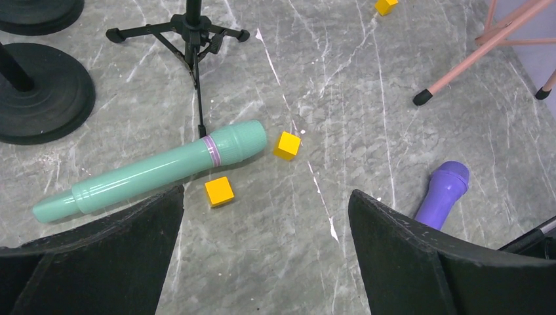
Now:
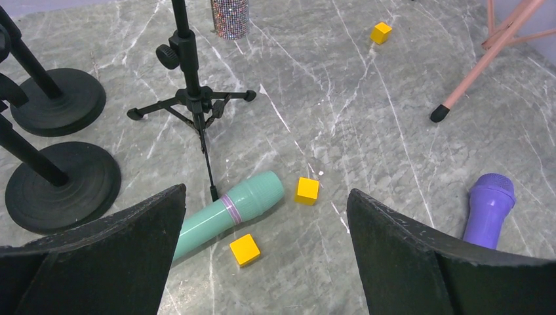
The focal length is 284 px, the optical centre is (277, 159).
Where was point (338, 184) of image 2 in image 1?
[317, 146]
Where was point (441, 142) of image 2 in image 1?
[417, 125]
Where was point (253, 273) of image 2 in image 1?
[223, 215]
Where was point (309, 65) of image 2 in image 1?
[310, 20]
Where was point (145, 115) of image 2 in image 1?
[127, 38]
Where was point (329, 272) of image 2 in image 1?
[294, 224]
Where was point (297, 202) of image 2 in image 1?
[276, 155]
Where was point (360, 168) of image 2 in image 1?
[340, 134]
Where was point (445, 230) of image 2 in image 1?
[403, 204]
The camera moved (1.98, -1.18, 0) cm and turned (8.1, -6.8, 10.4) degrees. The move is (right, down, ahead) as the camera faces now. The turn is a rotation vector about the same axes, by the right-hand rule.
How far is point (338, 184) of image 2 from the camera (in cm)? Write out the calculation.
Match in image 1: (317, 146)
Lens distortion: small
Corrected for the turn = (317, 146) rotated by (-8.1, 6.8, -10.4) degrees = (353, 176)
Shift in x = 353 − 338 = 15 px
Pixels from centre = 353 − 277 = 76 px
Depth = (focal length × move right − pixels from centre × move ahead) ÷ shift = (284 × 1.98 − 76 × 0) ÷ 15 = (562.32 − 0) ÷ 15 = 562.32 ÷ 15 = 37.5 cm
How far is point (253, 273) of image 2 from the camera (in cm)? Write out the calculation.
Match in image 1: (223, 215)
Lens distortion: small
Corrected for the turn = (223, 215) rotated by (-8.1, 6.8, -10.4) degrees = (271, 263)
Shift in x = 271 − 253 = 18 px
Pixels from centre = 271 − 277 = -6 px
Depth = (focal length × move right − pixels from centre × move ahead) ÷ shift = (284 × 1.98 − (-6) × 0) ÷ 18 = (562.32 − 0) ÷ 18 = 562.32 ÷ 18 = 31.2 cm
